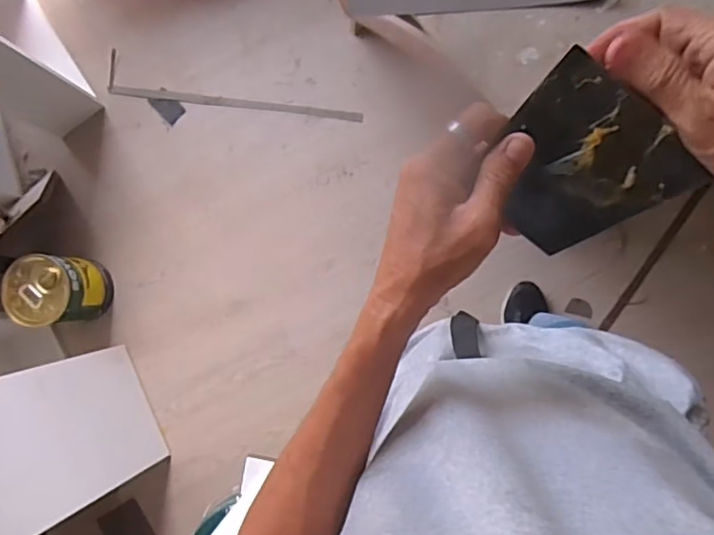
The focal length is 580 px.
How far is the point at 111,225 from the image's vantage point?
1.527m

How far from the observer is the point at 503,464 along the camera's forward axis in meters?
0.278

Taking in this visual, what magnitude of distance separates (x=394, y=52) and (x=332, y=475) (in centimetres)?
131.0

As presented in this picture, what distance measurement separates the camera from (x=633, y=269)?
4.581 ft

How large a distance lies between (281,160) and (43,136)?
26.23 inches

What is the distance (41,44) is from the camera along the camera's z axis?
159.5 centimetres

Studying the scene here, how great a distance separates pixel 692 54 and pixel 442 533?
0.270 metres

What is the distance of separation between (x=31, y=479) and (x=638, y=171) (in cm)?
117.1

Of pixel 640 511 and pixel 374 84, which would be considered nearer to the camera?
pixel 640 511

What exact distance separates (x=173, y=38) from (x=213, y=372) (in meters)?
0.900

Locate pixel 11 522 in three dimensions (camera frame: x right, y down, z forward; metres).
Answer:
(-0.610, 0.449, 1.007)

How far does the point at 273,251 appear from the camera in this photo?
146.8cm

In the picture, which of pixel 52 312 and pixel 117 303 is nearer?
pixel 52 312

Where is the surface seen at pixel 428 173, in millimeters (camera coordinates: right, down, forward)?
(40, -54, 329)

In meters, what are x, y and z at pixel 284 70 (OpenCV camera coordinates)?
(-0.189, -0.513, 1.505)

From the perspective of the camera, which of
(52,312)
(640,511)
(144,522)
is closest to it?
(640,511)

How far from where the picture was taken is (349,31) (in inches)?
58.27

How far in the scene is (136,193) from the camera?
1.528m

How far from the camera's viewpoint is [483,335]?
54.9cm

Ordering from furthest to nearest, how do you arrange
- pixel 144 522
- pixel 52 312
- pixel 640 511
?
pixel 144 522 → pixel 52 312 → pixel 640 511

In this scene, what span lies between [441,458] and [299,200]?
47.52 inches

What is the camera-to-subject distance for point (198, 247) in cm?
149.2

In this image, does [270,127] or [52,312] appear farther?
[270,127]
